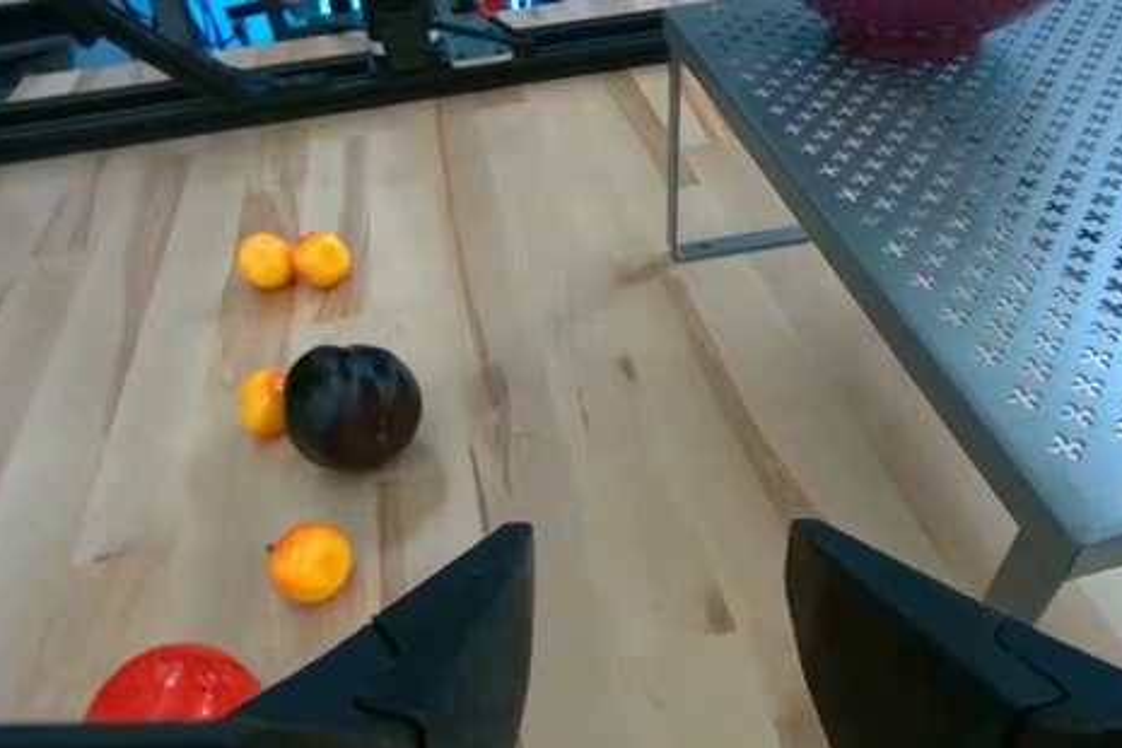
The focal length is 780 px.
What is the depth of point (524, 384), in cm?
40.0
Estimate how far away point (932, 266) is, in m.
0.222
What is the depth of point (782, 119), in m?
0.291
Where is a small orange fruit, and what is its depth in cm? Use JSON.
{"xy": [310, 556], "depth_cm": 30.3}
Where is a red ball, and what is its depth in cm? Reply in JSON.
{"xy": [182, 684], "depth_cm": 24.7}
